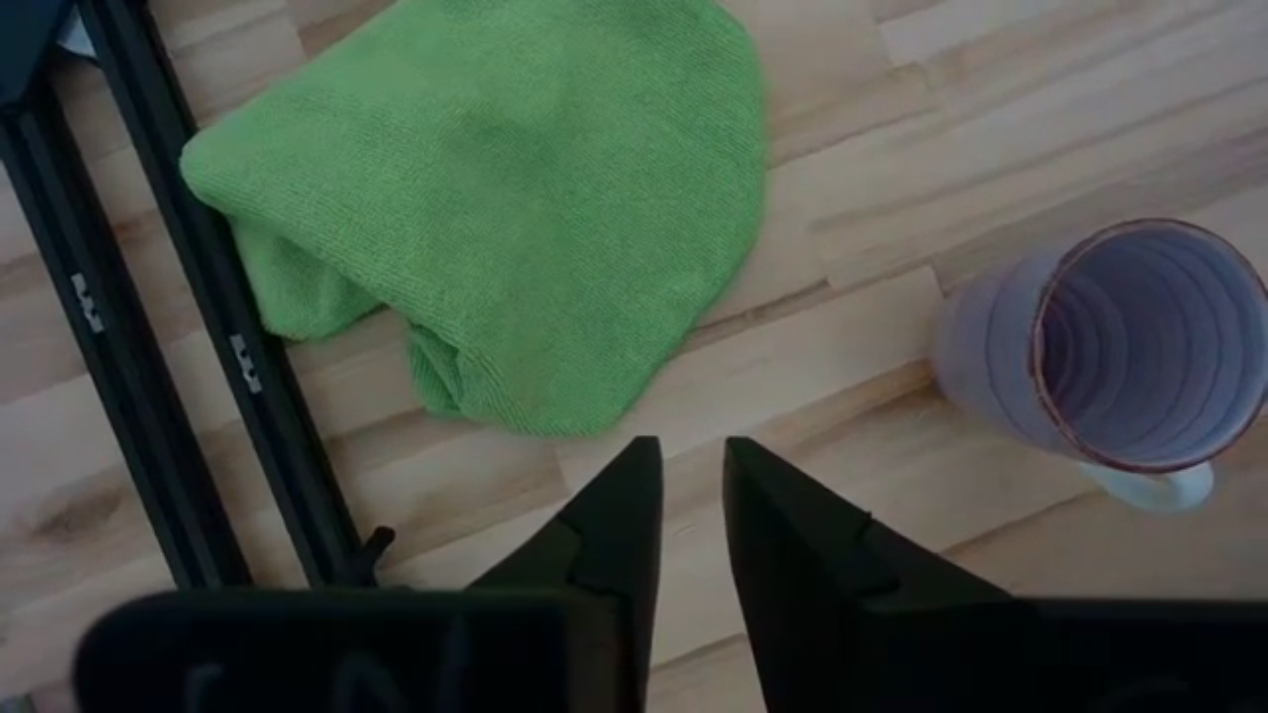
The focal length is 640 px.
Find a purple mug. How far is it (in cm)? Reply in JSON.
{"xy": [1126, 345], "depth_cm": 26.4}
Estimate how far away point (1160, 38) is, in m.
0.321
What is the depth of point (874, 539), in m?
0.069
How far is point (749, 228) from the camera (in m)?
0.302
